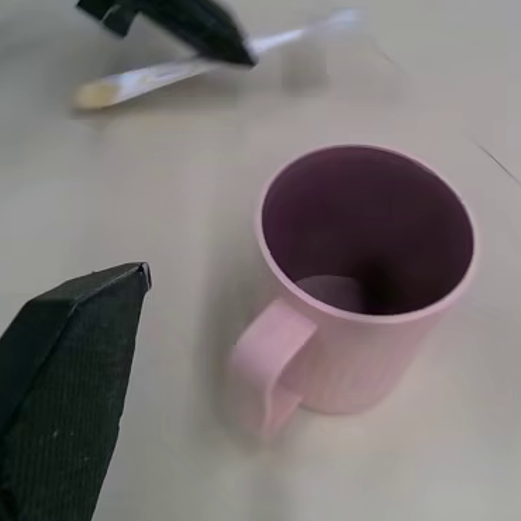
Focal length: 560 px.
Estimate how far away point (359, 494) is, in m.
0.23
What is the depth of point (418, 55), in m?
0.42
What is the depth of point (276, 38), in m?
0.38
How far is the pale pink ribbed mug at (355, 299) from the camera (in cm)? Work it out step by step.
Physical size ≈ 11.3 cm
Edges: (334, 413), (383, 150)
Apparent size = √((383 - 334)² + (413 - 150)²) = 268 px
Distance from the camera = focal length · physical size / apparent size = 560 · 11.3 / 268 = 23.6 cm
